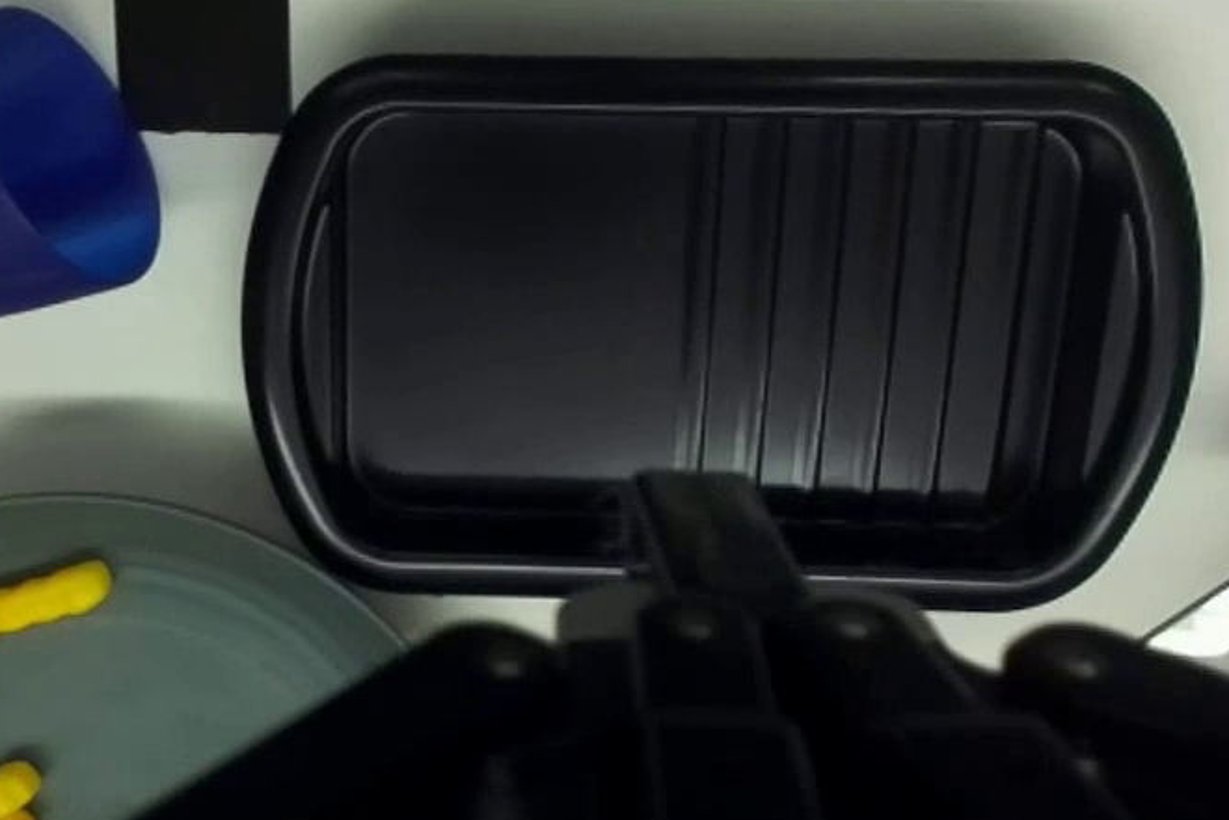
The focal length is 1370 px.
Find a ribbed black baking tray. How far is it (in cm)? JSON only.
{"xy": [812, 276], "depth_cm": 39.6}
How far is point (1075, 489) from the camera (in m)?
0.39
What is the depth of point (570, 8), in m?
0.38
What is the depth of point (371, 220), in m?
0.40
